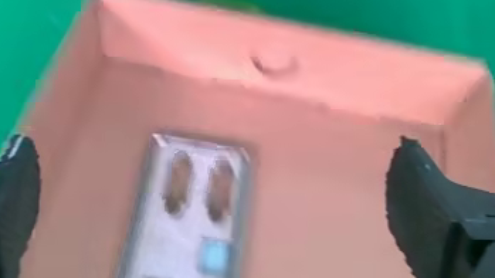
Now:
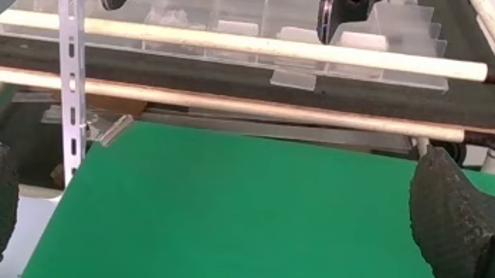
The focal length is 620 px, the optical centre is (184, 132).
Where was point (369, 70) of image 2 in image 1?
out of view
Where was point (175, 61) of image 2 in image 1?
out of view
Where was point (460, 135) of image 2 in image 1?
out of view
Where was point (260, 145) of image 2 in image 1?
out of view
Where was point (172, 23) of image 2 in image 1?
out of view
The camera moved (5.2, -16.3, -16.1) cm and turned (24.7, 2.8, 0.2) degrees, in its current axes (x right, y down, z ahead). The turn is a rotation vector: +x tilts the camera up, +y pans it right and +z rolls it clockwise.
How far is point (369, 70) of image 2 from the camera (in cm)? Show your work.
Same point in image 1: out of view, so can't triangulate
Depth by eye ≈ 102.0 cm
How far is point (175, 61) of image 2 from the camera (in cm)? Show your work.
Same point in image 1: out of view, so can't triangulate
Depth by eye ≈ 107.9 cm
